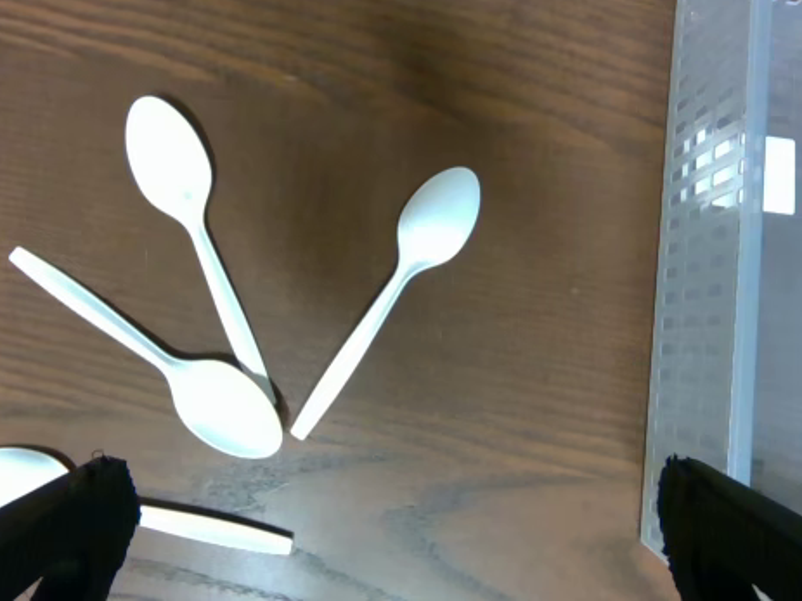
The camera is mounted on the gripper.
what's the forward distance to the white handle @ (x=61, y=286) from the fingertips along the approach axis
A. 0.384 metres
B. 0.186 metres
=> B.
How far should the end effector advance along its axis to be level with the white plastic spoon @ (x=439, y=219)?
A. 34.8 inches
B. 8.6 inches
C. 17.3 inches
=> B.
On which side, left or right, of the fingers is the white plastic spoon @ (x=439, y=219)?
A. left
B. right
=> B.
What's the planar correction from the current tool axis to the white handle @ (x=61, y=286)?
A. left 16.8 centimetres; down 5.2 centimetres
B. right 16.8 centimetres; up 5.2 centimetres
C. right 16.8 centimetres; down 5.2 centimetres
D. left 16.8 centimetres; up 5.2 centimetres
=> A.
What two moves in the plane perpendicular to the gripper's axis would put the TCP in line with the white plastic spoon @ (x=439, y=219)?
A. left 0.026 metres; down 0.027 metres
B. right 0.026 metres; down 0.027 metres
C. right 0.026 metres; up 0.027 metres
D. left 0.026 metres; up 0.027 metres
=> B.
